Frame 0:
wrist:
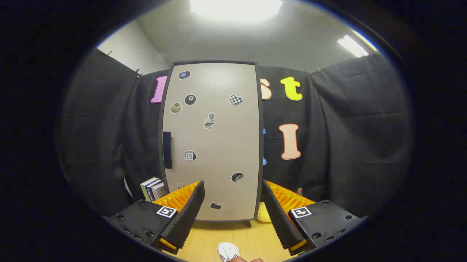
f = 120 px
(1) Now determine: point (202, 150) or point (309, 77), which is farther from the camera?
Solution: Point (309, 77), I'd say.
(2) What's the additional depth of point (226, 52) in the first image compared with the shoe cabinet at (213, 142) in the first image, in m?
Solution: By about 1.30 m.
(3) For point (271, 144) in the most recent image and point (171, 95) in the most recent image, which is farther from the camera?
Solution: My answer is point (271, 144) in the most recent image.
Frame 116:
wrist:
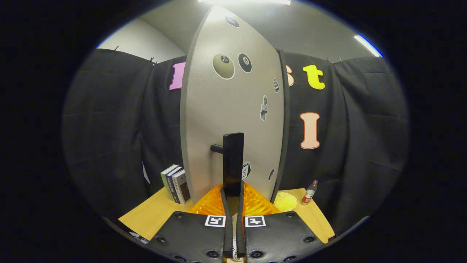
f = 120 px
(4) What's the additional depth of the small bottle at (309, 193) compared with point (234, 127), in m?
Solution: 0.34 m, approximately.
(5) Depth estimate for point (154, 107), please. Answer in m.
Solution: It's roughly 0.82 m from the lens.
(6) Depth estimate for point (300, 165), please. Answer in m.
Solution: Somewhere near 0.77 m.
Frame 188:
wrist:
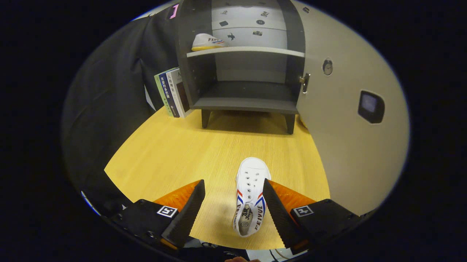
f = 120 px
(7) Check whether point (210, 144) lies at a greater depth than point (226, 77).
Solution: No.
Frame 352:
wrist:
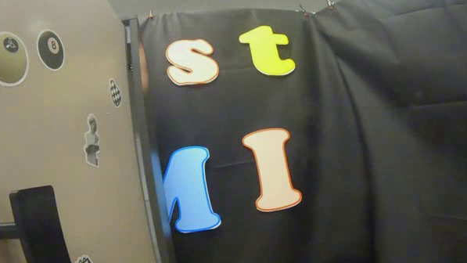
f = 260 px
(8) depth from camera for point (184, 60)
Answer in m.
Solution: Somewhere near 0.83 m.
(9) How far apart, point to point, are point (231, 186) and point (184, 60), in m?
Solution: It's about 0.50 m.
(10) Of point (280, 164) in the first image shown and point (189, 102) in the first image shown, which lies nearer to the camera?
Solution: Point (189, 102) in the first image shown, I think.
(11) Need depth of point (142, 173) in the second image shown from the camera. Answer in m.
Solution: Estimated at 0.83 m.
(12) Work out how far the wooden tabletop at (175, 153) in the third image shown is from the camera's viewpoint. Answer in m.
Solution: Roughly 0.37 m.
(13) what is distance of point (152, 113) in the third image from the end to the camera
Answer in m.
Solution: It's about 0.82 m away.
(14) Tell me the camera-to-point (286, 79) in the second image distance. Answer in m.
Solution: Depth: 0.33 m.
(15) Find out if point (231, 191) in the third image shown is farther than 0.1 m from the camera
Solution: Yes.
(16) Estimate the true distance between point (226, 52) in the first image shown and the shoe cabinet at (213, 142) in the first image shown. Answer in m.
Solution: My estimate is 2.18 m.
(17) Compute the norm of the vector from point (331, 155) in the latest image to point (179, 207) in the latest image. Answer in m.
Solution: My estimate is 0.52 m.
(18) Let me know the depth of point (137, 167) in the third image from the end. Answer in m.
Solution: The camera is 0.78 m from point (137, 167) in the third image from the end.
